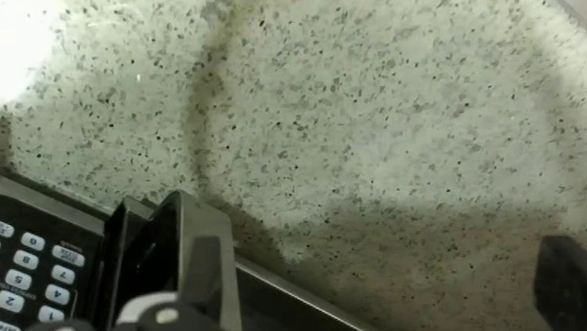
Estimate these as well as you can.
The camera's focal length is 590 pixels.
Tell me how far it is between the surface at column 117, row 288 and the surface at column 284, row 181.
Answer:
13.8 cm.
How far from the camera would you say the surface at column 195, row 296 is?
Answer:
12.3 cm.
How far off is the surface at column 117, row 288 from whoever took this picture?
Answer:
27.2 cm.
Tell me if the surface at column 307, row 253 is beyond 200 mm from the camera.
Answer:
Yes.
